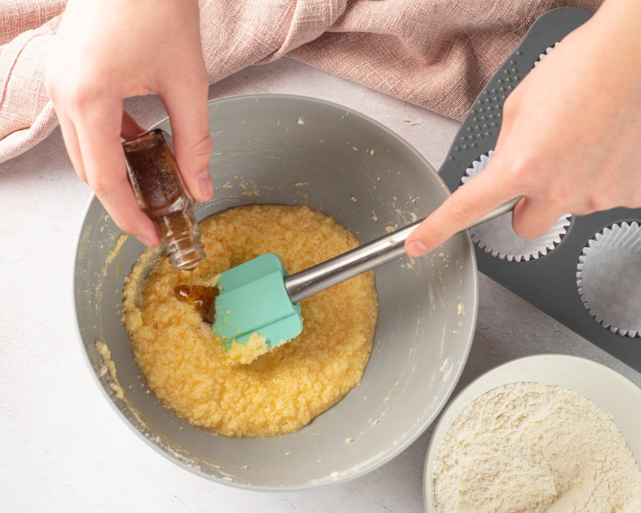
<question>width of the white cupcake liner at <506, 234>? [cm] Digits only.</question>
<answer>6.7</answer>
<question>I'm trying to tell which is farther from the camera, the teal silicone spatula or the vanilla extract bottle at <164, 196>.</question>
<answer>teal silicone spatula</answer>
<question>Can the hand, opened 1 cm, get around the vanilla extract bottle at <164, 196>? Yes or no?</question>
<answer>no</answer>
<question>Length of the vanilla extract bottle at <164, 196> (longest side)? [cm] Digits only.</question>
<answer>6.9</answer>
<question>Please work out how wide the teal silicone spatula is. [cm] Digits only.</question>
<answer>4.7</answer>
<question>teleop here, will the gray mixing bowl at <407, 294> fit between the pads at 10 cm open? Yes or no?</question>
<answer>no</answer>
